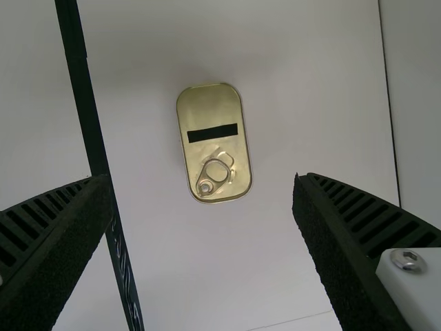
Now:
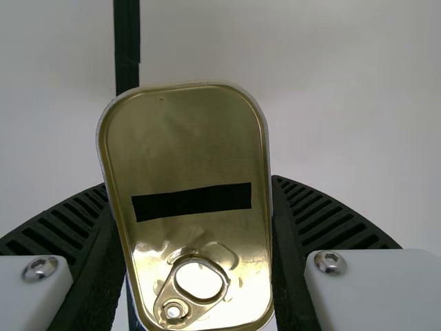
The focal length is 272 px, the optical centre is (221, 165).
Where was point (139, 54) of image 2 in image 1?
[85, 50]
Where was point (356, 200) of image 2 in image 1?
[285, 137]
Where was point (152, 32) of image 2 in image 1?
[92, 31]
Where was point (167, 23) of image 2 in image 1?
[103, 22]
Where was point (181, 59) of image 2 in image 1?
[120, 48]
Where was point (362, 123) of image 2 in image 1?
[275, 74]
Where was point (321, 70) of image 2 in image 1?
[233, 38]
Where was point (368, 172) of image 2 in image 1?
[289, 113]
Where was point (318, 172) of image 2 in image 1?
[248, 119]
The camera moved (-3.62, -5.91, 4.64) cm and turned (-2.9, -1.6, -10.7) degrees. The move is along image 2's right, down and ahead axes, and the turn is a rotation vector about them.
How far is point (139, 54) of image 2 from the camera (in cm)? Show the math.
Match in image 1: (85, 50)
Lens distortion: small
Corrected for the turn = (85, 50) rotated by (2.9, 1.6, 10.7) degrees = (116, 12)
Parallax in y = 12 − 54 = -42 px
Pixels from centre = 12 − 165 = -153 px
Depth = (focal length × move down − pixels from centre × move ahead) / parallax = (272 × (-5.91) − (-153) × 4.64) / (-42) = (-1607.52 − (-709.92)) / (-42) = -897.6 / (-42) = 21.4 cm
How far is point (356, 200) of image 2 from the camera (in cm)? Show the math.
Match in image 1: (285, 137)
Lens distortion: small
Corrected for the turn = (285, 137) rotated by (2.9, 1.6, 10.7) degrees = (299, 136)
Parallax in y = 136 − 200 = -64 px
Pixels from centre = 136 − 165 = -29 px
Depth = (focal length × move down − pixels from centre × move ahead) / parallax = (272 × (-5.91) − (-29) × 4.64) / (-64) = (-1607.52 − (-134.56)) / (-64) = -1472.96 / (-64) = 23.0 cm
